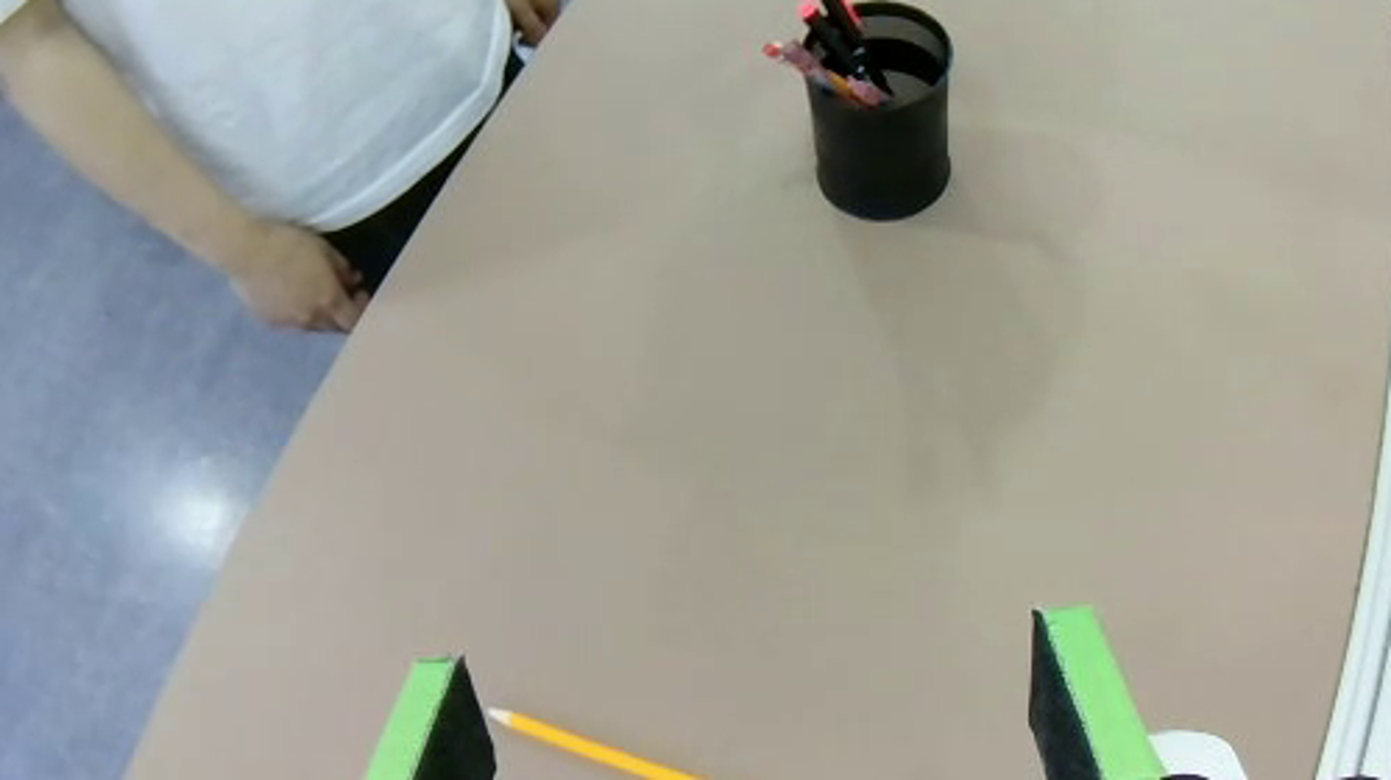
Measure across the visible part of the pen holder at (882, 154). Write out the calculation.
True span ~ 12.5 cm
Edges: (876, 218), (881, 4)
Span in pixels = sqrt((881 - 876)**2 + (218 - 4)**2) = 214 px
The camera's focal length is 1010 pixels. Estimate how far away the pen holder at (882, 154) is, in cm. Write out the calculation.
Depth = focal length * true span / span in pixels = 1010 * 12.5 / 214 = 59.0 cm
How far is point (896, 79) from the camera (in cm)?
56.5
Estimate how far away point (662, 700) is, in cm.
48.4
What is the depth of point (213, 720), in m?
0.510
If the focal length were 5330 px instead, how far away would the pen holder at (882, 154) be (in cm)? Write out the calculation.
Depth = focal length * true span / span in pixels = 5330 * 12.5 / 214 = 311.3 cm
